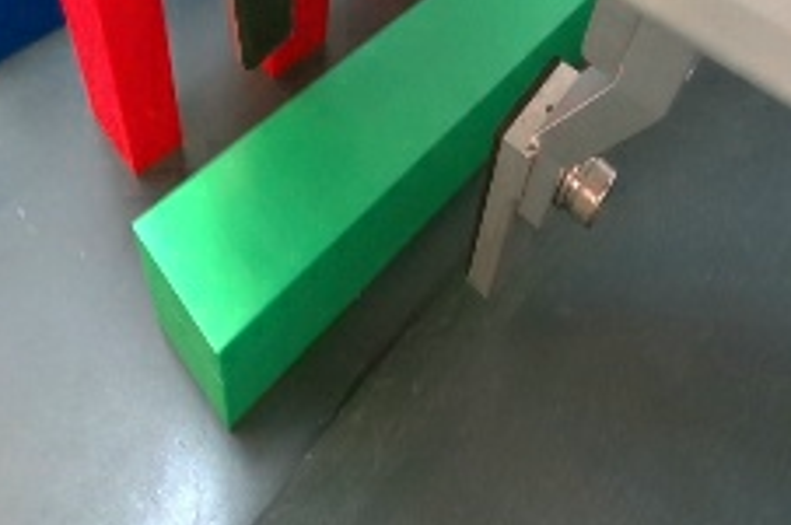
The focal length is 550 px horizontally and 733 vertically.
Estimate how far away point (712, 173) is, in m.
0.150
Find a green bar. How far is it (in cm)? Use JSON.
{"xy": [264, 246], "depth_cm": 14.3}
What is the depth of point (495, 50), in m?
0.186
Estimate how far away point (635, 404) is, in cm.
10.7
